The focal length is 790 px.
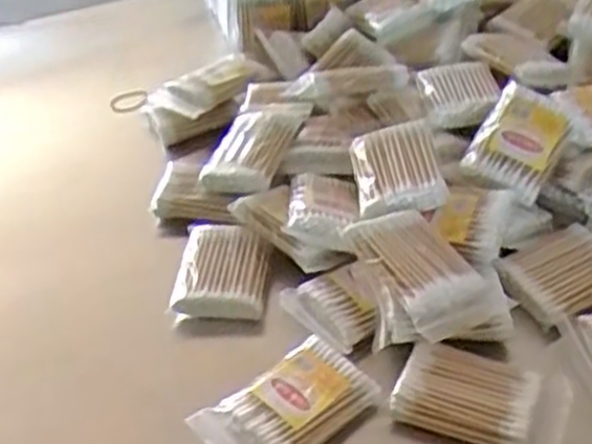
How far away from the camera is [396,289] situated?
461 millimetres

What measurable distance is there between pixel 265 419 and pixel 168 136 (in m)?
0.352

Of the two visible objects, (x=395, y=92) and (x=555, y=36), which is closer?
(x=395, y=92)

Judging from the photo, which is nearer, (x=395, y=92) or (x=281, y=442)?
(x=281, y=442)

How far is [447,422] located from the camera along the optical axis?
0.429 metres

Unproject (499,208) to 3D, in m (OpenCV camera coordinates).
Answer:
(0.132, -0.008, 0.511)

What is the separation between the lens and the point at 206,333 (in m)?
0.523

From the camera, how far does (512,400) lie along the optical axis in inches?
16.75

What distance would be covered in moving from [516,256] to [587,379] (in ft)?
0.340

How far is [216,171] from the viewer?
0.592 m

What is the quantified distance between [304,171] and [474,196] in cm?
13.0

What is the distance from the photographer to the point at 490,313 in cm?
46.1

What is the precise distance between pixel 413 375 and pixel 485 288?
0.223 feet

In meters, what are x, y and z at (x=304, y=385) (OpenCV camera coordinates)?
(0.005, 0.093, 0.446)

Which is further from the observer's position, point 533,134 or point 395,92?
point 395,92

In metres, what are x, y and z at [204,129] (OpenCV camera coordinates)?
(-0.080, -0.082, 0.689)

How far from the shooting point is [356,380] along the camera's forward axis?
44.5cm

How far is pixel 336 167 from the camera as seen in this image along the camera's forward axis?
589 mm

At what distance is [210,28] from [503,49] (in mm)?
512

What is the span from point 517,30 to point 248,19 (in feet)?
0.837

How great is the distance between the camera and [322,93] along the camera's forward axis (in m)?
0.622

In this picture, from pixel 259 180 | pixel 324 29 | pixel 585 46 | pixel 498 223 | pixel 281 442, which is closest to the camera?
pixel 281 442

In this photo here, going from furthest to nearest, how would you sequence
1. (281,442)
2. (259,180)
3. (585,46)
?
(585,46) > (259,180) > (281,442)
